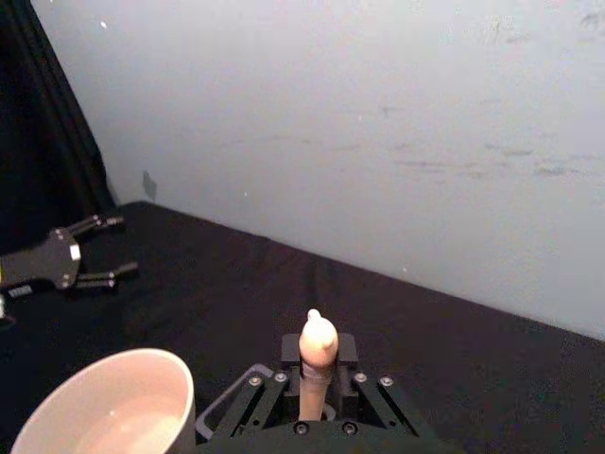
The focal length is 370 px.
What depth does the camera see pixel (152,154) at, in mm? Around 772 mm
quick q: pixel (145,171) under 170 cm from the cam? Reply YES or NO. YES
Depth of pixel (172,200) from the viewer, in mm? Around 804 mm
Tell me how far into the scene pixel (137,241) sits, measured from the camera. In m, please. Around 0.701 m
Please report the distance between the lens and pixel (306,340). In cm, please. Around 14.7 cm
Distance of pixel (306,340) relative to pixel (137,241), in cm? Around 63.5 cm
